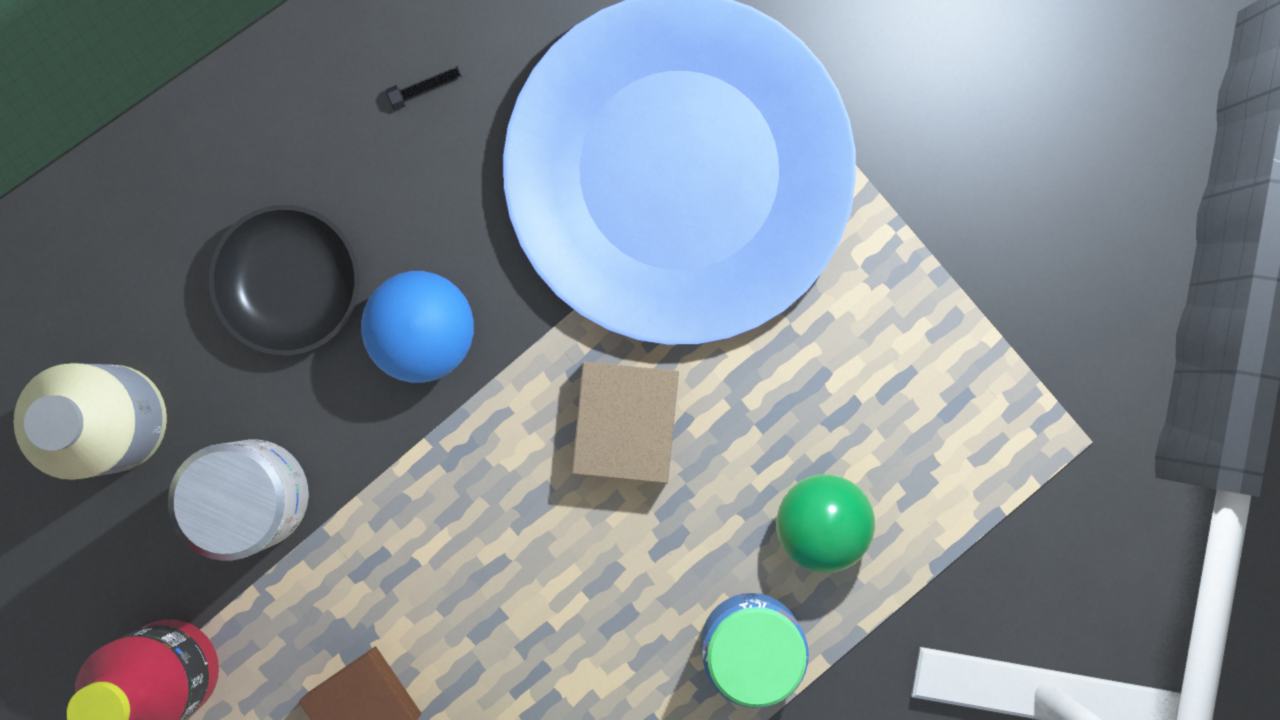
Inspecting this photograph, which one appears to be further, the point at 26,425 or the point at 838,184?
the point at 838,184

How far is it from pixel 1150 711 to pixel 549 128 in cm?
50.4

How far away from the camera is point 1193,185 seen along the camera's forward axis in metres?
1.71

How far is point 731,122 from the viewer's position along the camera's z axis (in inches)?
67.23

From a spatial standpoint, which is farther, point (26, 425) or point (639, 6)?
point (639, 6)

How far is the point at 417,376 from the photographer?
1665 millimetres

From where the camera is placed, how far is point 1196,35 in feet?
5.62

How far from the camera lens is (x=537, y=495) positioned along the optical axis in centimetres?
171.0

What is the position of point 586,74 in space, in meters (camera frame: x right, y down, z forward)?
(-0.032, -0.172, 1.700)

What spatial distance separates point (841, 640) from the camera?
1.71m

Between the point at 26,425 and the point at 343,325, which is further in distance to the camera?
the point at 343,325

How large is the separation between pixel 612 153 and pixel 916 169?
0.18 meters

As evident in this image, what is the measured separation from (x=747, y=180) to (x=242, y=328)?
0.32 m

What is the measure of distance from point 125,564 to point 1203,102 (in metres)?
0.71

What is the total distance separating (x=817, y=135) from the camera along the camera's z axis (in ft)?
5.57

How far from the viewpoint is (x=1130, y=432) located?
67.41 inches

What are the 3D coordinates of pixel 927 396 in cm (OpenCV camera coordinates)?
(17.4, 2.2, 171.0)

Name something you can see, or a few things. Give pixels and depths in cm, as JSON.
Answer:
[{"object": "bottle", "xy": [89, 420], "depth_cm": 156.0}, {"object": "jar", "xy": [754, 650], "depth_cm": 161.5}]
